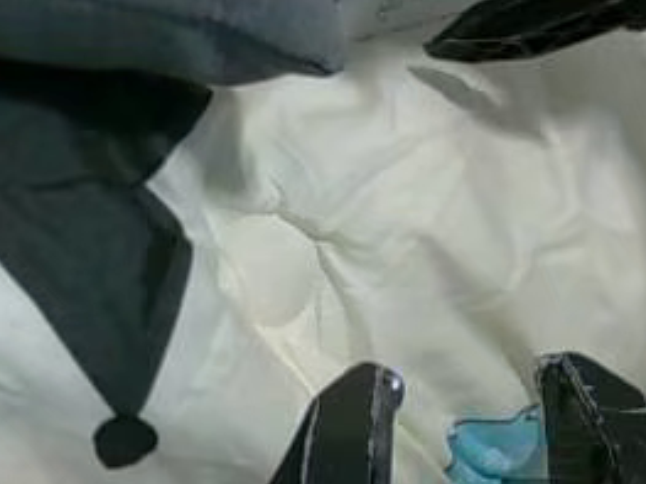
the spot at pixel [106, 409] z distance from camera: 10.4 inches
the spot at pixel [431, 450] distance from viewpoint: 13.4 inches
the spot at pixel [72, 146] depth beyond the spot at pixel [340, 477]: 7.9 inches
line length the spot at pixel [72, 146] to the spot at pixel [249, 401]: 3.4 inches
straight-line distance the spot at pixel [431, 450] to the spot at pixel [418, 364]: 1.3 inches
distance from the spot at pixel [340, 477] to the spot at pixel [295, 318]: 8.7 inches
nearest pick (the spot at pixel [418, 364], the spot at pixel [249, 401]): the spot at pixel [249, 401]
